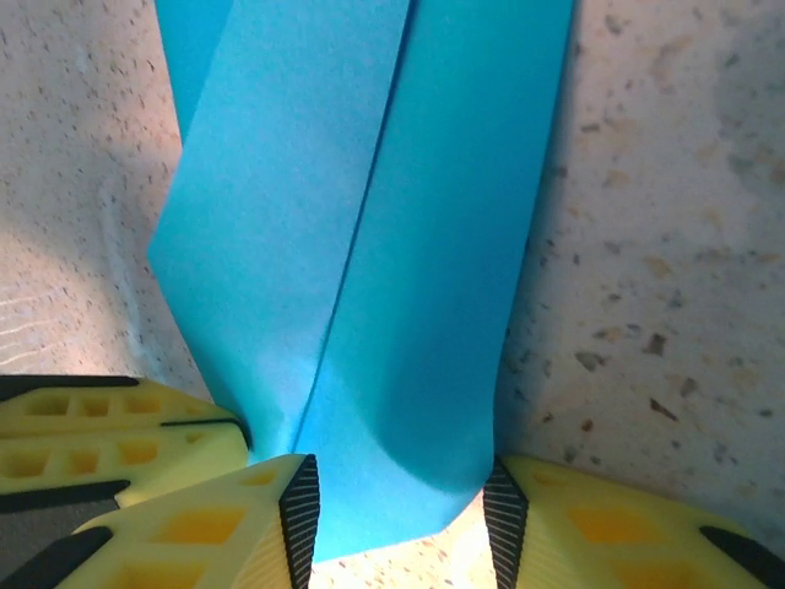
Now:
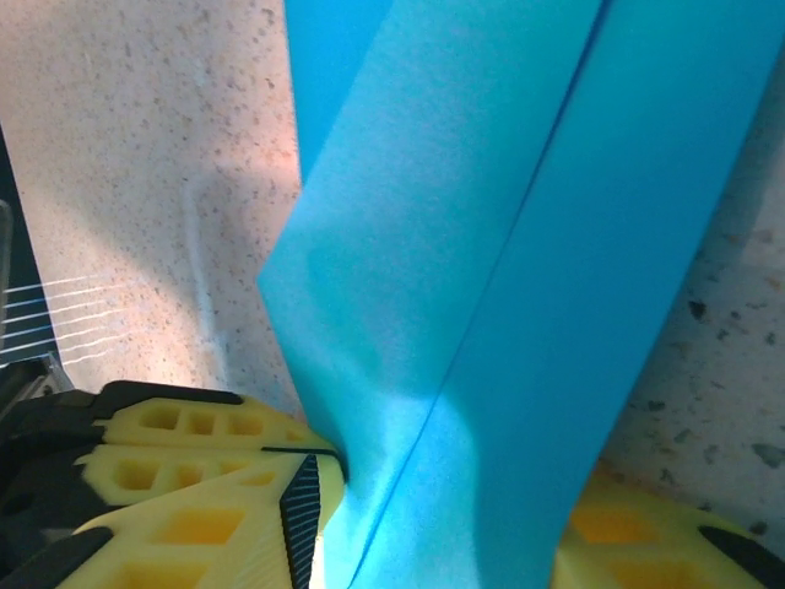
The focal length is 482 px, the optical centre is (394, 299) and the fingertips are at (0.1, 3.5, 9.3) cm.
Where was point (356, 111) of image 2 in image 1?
[218, 87]
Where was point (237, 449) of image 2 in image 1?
[135, 428]
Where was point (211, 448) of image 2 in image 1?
[108, 429]
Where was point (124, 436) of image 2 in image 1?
[11, 427]
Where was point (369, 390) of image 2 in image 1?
[258, 357]
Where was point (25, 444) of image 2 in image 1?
out of view
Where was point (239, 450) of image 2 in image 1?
[138, 429]
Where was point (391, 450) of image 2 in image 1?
[287, 411]
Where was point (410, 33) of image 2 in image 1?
[259, 13]
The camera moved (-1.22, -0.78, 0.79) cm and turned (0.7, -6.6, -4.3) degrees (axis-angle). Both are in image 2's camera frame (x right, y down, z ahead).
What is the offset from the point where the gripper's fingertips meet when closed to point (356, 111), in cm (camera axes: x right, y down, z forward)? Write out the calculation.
Match in image 1: (218, 87)
Lens distortion: small
With the camera's turn undone = (218, 87) rotated by (-0.7, 6.6, 4.3) degrees = (295, 91)
Disparity in x = 295 - 356 = -61 px
Pixels from centre = 295 - 394 = -99 px
Depth = (focal length × move right - pixels from centre × move ahead) / disparity = (482 × (-1.22) - (-99) × 0.79) / (-61) = (-588.04 - (-78.21)) / (-61) = -509.83 / (-61) = 8.4 cm
Right of the camera = (x - centre x) × depth / focal length = (356 - 394) × 8.4 / 482 = -0.7 cm
Down from the camera = (y - centre y) × depth / focal length = (111 - 299) × 8.4 / 482 = -3.3 cm
From the fingertips = (right, down, depth) - fingertips = (-0.7, -3.3, 8.4) - (0.1, 3.5, 9.3) = (-0.8, -6.8, -0.9) cm
Would closing now pinch that exact spot? no
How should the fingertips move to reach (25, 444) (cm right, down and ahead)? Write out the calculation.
Match in image 1: out of view, so can't triangulate
Depth ≈ 11.8 cm
Right of the camera ≈ -9.2 cm
Down from the camera ≈ 3.6 cm
From the fingertips = (right, down, depth) - fingertips = (-9.2, 3.6, 11.8) - (0.1, 3.5, 9.3) = (-9.3, 0.1, 2.5) cm
Would closing now pinch that exact spot? no
